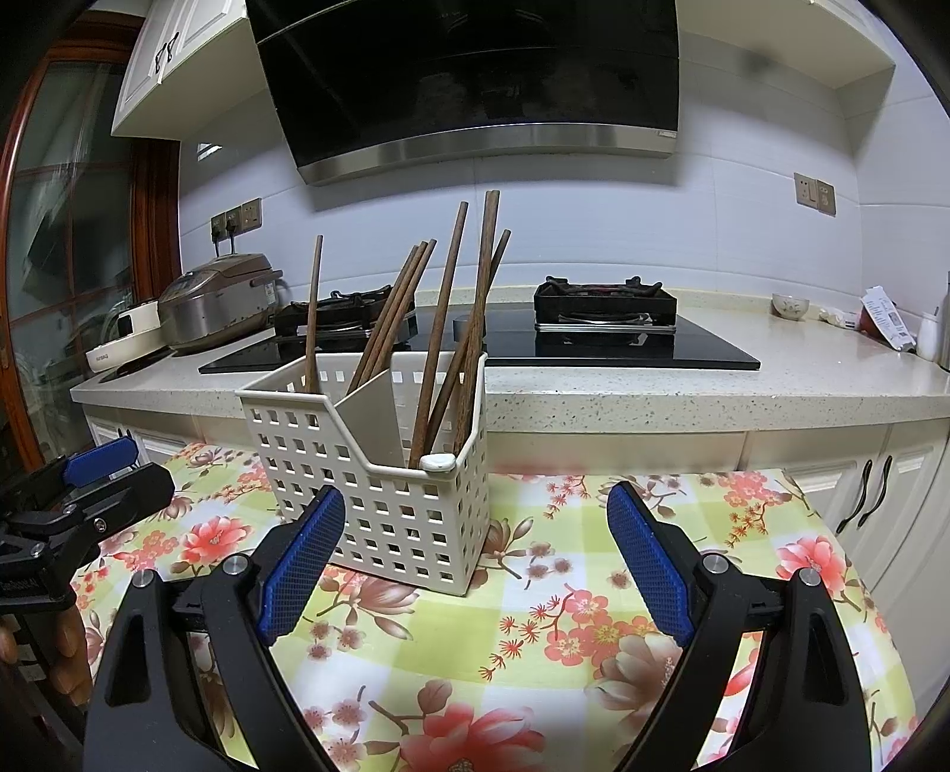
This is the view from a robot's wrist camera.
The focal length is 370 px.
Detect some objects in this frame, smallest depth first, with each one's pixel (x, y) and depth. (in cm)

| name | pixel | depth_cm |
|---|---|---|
| white plastic basket | [420, 528] | 20.1 |
| brown wooden chopstick | [427, 385] | 21.3 |
| brown wooden chopstick | [464, 413] | 22.6 |
| brown wooden chopstick | [451, 380] | 22.7 |
| brown wooden chopstick | [381, 363] | 24.6 |
| brown wooden chopstick | [312, 386] | 26.6 |
| black gas stove | [632, 323] | 48.1 |
| silver rice cooker | [225, 299] | 68.7 |

